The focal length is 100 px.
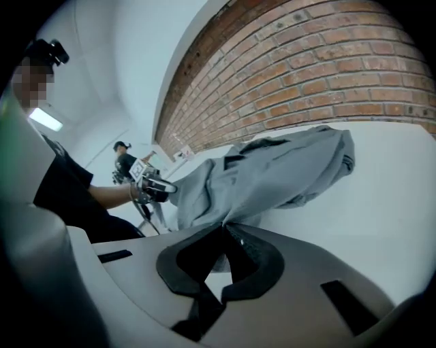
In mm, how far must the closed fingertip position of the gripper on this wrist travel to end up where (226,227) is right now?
15

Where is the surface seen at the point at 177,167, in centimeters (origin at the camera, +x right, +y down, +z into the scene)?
(-57.8, -8.1, 121.9)

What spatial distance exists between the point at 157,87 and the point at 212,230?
1069mm

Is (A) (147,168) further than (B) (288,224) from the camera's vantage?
Yes

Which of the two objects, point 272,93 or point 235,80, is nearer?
point 272,93

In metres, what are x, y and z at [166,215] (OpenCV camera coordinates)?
(-0.273, 0.195, 0.430)

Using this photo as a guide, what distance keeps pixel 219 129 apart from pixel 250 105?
0.336 metres

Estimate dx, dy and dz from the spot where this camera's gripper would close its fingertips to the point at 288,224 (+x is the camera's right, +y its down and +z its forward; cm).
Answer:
(11.5, 3.2, 3.8)

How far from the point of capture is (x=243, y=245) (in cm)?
7.5

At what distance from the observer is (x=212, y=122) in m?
0.765

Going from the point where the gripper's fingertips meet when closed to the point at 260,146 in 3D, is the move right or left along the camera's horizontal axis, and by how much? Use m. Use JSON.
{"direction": "right", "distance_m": 0.145}

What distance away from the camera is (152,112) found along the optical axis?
97.9 centimetres

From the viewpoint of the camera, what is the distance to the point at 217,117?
2.301 ft

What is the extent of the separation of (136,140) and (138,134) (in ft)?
0.568

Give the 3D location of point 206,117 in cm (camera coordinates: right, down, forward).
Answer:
(-13.6, -46.0, 76.1)

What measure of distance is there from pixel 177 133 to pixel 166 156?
161.6 centimetres

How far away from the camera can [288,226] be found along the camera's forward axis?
5.56 inches

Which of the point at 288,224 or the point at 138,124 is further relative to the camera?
the point at 138,124

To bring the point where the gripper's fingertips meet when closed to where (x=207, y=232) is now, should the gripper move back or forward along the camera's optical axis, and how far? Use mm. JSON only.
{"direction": "back", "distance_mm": 21}

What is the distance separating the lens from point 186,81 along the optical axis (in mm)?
594

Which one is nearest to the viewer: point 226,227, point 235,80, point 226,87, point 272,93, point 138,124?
point 226,227

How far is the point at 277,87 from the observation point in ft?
1.159

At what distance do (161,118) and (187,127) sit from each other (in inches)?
26.26

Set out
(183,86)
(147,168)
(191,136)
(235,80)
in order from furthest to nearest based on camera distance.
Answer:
1. (191,136)
2. (183,86)
3. (235,80)
4. (147,168)

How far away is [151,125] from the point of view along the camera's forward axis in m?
1.303

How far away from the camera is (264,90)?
39.7 centimetres

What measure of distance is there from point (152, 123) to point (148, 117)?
3.71 inches
